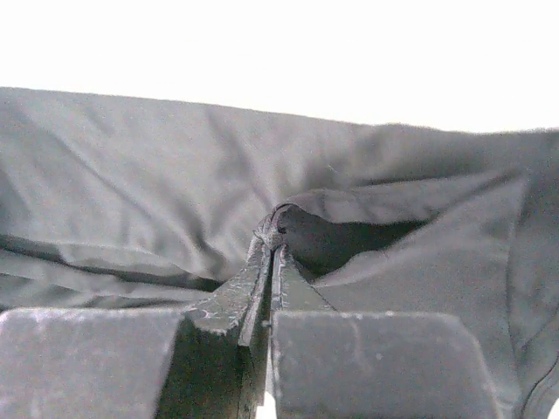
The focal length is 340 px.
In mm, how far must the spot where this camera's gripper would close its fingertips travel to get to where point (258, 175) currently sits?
79

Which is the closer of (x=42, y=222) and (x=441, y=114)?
(x=441, y=114)

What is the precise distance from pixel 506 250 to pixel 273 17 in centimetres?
17.6

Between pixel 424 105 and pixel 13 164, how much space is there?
12.44 inches

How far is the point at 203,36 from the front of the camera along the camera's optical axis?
19.9 cm

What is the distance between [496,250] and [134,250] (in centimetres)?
24.8

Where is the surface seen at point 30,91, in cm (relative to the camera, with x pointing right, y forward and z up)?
(-19.0, 25.1, 8.6)

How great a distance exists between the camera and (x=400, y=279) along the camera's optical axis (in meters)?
0.199

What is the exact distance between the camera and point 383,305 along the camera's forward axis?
20.6 centimetres

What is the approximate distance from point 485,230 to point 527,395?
0.366 feet

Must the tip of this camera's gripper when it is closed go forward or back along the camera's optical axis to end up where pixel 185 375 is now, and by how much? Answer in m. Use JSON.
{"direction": "back", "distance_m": 0.113}

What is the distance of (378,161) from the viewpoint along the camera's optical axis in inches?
7.43

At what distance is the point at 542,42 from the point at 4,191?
0.394 m

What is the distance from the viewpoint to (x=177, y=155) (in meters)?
0.230

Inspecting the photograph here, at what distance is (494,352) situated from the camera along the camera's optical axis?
19.7 centimetres

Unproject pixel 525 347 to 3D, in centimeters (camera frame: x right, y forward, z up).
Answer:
(13.8, 19.6, -8.1)

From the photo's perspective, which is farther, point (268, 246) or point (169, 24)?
point (169, 24)

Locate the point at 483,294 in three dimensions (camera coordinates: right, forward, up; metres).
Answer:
(0.111, 0.192, -0.049)

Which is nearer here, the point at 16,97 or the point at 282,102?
the point at 282,102

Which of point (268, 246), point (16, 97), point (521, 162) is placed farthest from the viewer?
point (16, 97)

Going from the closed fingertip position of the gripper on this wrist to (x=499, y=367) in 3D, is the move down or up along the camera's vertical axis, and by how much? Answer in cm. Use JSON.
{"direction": "down", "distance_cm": 7.5}

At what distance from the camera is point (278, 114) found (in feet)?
0.660

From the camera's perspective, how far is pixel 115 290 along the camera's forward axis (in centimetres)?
28.0

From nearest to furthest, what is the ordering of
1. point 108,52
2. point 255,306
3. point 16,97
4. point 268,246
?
point 255,306, point 268,246, point 108,52, point 16,97

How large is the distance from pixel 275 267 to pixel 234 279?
0.054ft

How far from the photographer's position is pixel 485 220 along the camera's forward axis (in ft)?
0.582

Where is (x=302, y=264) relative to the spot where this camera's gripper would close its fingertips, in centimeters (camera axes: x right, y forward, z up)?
(1.5, 5.9, -1.6)
